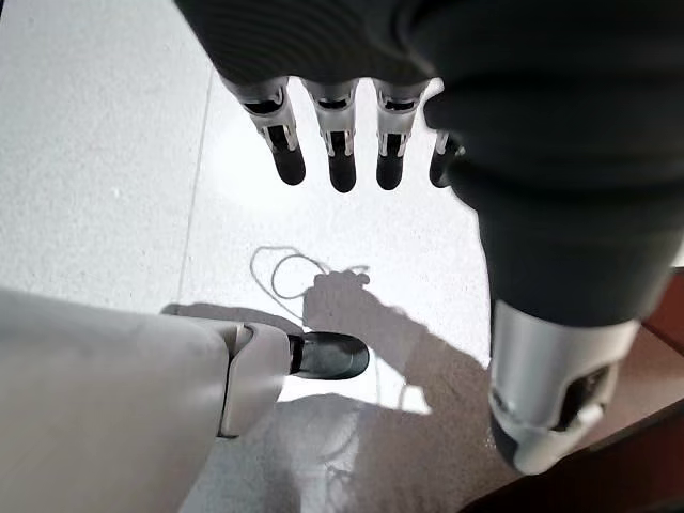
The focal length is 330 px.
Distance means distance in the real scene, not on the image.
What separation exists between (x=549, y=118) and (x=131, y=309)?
55.9 centimetres

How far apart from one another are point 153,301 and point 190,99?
13.27 inches

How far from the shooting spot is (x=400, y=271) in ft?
1.765

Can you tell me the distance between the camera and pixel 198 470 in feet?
0.597

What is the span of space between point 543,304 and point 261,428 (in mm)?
498

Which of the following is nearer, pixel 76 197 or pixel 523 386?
pixel 523 386

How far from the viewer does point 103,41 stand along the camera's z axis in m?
0.561

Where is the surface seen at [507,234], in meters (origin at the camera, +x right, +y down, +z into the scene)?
(0.029, -0.007, 0.061)

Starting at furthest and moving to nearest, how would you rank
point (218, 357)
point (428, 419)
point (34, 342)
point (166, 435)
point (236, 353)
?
point (428, 419)
point (236, 353)
point (218, 357)
point (166, 435)
point (34, 342)

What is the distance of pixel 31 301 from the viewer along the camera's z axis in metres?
0.116

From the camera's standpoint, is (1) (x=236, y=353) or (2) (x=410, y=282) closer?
(1) (x=236, y=353)

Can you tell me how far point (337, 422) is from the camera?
0.491 m

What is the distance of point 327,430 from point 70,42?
2.492 feet

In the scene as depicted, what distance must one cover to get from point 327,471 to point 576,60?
537 mm

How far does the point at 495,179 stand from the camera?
0.059m

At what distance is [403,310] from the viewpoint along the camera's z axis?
527 mm

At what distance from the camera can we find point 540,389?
7.4 cm

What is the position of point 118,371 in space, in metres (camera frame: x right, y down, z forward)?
(-0.089, 0.037, 0.129)

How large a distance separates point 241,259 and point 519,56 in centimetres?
50.7

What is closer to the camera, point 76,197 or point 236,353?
point 236,353

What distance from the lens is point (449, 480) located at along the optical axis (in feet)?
1.591

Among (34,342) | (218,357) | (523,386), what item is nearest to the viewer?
(523,386)

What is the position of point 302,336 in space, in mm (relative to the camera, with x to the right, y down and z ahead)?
(-69, 90, 495)
